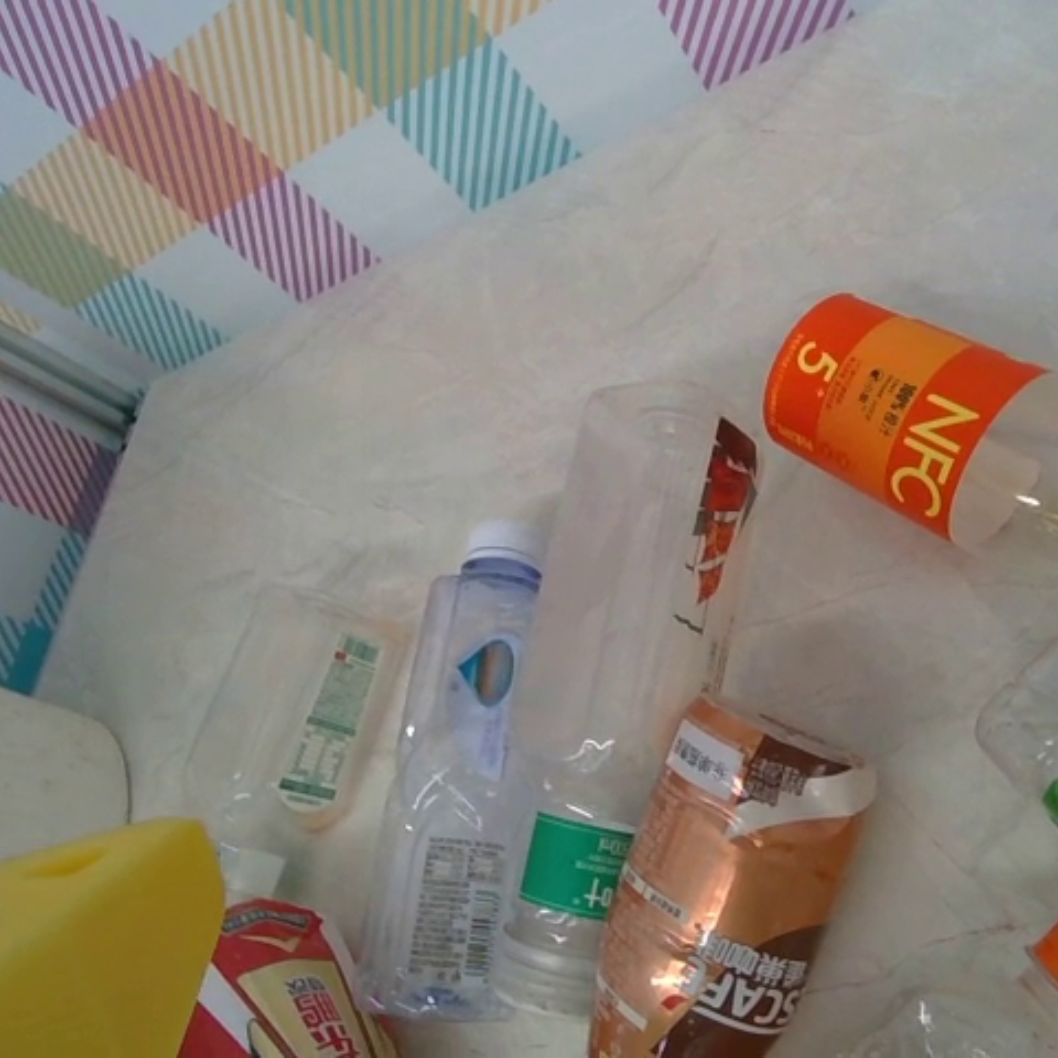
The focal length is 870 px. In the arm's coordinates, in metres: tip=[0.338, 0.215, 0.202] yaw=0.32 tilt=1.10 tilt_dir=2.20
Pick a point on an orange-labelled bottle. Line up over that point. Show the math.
Orange-labelled bottle: pixel (909, 419)
Going straight down, the gripper lands at: (1010, 978)
Gap right in the picture ≈ 0.015 m (measured parallel to the ground, though from here the point appears left of the landing spot)
Gap up in the picture ≈ 0.141 m
Picture right, in the arm's axes = (cos(yaw), sin(yaw)) = (cos(0.32), sin(0.32)) = (0.949, 0.315)
Picture up, in the arm's axes = (-sin(yaw), cos(yaw)) = (-0.315, 0.949)
Move = gap right × picture right + gap up × picture up = 0.015 × (0.949, 0.315) + 0.141 × (-0.315, 0.949) = (-0.030, 0.139) m
Goal = tip + move = (0.338, 0.215) + (-0.030, 0.139) = (0.308, 0.354) m
Distance to move = √((-0.030)² + 0.139²) = 0.142 m
Lined up to begin with (within 0.02 m)? 0.142 ≥ 0.02, so no
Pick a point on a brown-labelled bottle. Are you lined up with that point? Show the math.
Brown-labelled bottle: pixel (721, 882)
Going straight down, the gripper lands at: (1010, 978)
Gap right in the picture ≈ -0.055 m
Gap up in the picture ≈ 0.021 m
Picture right, in the arm's axes = (cos(yaw), sin(yaw)) = (cos(0.32), sin(0.32)) = (0.949, 0.315)
Picture up, in the arm's axes = (-sin(yaw), cos(yaw)) = (-0.315, 0.949)
Move = gap right × picture right + gap up × picture up = -0.055 × (0.949, 0.315) + 0.021 × (-0.315, 0.949) = (-0.059, 0.003) m
Goal = tip + move = (0.338, 0.215) + (-0.059, 0.003) = (0.279, 0.218) m
Distance to move = √((-0.059)² + 0.003²) = 0.059 m
Lined up (within 0.02 m)? 0.059 ≥ 0.02, so no
